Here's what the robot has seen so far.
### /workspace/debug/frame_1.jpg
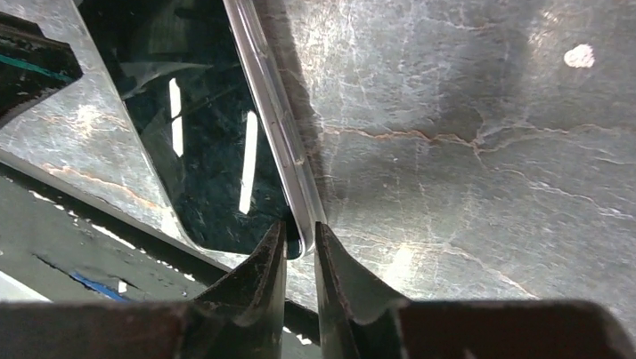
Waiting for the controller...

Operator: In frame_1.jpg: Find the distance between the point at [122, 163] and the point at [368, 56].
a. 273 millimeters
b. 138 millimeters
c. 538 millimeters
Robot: b
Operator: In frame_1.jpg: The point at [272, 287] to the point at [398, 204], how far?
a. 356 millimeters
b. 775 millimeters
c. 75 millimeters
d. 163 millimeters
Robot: c
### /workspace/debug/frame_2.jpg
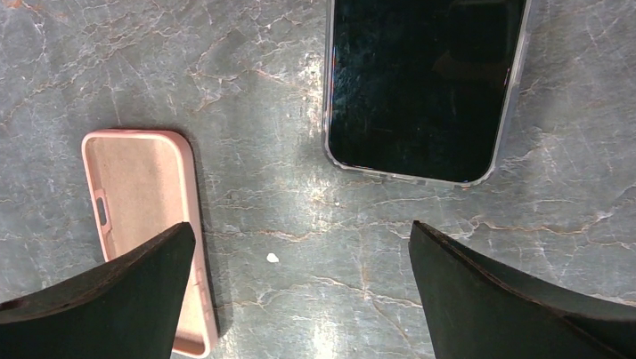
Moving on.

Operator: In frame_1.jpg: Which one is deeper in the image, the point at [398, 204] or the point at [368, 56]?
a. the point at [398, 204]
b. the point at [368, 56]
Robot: a
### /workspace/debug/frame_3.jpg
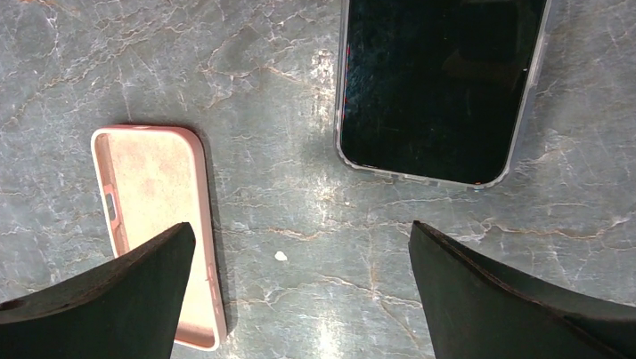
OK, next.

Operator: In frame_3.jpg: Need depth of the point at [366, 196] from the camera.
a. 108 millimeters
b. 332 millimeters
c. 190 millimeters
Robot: c
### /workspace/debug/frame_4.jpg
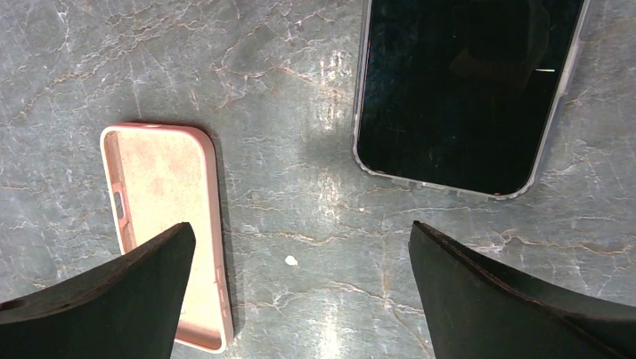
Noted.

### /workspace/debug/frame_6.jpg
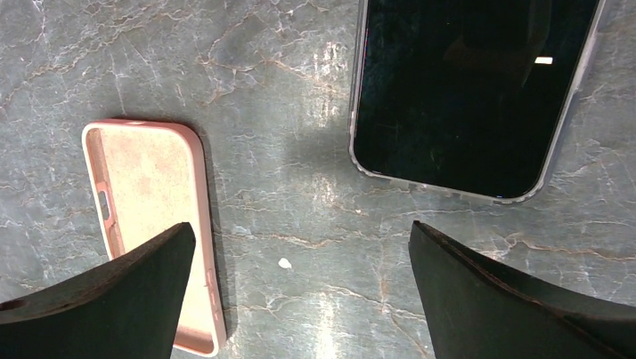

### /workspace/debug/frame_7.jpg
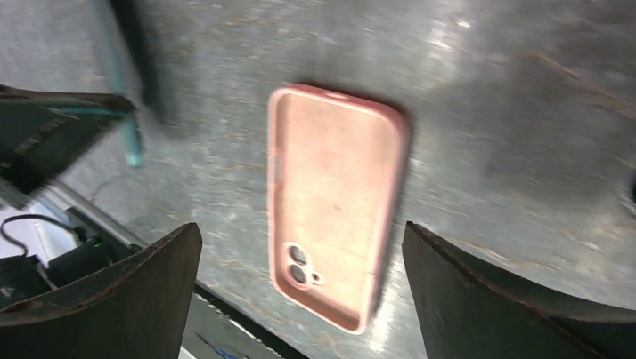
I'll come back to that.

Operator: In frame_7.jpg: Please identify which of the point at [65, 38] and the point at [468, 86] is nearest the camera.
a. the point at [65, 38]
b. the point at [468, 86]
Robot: b
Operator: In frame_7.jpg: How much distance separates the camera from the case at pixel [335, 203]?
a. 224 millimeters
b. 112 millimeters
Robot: a
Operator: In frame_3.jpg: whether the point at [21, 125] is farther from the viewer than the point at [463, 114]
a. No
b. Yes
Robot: b
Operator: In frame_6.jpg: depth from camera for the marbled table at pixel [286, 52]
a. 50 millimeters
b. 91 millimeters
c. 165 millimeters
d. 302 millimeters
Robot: c
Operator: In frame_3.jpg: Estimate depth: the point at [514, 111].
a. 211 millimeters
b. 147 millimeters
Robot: b
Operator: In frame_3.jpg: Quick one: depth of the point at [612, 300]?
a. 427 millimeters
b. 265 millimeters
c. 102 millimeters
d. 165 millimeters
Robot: d
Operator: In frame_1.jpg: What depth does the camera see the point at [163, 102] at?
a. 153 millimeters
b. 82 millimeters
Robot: a
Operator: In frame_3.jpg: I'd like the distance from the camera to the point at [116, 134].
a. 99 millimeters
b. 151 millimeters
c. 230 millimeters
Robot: c
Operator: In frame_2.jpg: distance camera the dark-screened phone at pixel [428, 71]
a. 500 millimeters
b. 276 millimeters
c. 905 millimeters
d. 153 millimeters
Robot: d
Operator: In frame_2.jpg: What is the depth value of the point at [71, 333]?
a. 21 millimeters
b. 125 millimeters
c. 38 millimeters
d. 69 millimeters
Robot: d
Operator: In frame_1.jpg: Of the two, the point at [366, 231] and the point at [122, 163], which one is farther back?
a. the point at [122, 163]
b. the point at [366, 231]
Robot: a
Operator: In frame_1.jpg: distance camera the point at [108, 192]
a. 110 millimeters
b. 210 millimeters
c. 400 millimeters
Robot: b
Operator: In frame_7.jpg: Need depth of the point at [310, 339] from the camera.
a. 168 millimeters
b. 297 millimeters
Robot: b
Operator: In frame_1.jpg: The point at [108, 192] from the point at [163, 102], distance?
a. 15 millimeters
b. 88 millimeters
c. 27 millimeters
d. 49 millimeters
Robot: b
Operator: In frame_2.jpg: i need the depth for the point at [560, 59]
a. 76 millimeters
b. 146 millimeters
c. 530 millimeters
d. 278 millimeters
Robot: b
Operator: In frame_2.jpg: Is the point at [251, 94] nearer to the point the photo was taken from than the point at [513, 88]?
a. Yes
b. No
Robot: b
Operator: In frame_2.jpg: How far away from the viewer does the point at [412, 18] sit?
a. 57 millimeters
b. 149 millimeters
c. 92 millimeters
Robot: b
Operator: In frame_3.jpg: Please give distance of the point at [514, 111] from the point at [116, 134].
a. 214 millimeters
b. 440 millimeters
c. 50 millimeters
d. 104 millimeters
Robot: a
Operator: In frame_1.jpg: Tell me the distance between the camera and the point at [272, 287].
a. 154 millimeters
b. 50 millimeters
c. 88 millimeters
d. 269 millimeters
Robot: c
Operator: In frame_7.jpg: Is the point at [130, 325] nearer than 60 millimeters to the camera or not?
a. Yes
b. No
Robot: b
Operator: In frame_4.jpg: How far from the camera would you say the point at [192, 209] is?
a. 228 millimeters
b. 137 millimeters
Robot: a
